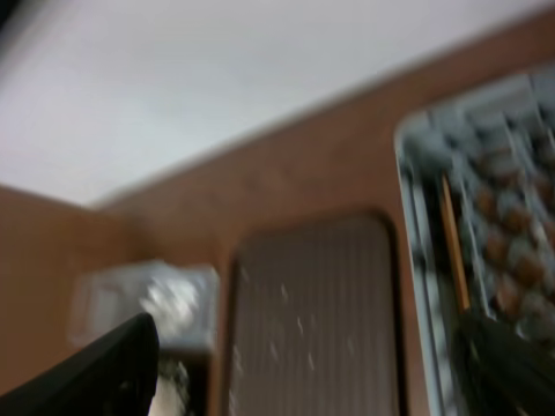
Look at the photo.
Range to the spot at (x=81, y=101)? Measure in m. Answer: Approximately 0.679 m.
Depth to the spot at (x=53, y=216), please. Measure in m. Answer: I'd estimate 1.118 m.
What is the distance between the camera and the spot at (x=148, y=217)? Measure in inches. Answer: 36.7 in, roughly.
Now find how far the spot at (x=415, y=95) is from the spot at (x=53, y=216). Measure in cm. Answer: My estimate is 104.9 cm.
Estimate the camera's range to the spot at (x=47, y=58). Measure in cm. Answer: Roughly 58.2 cm from the viewpoint.
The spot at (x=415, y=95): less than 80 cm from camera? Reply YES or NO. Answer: YES
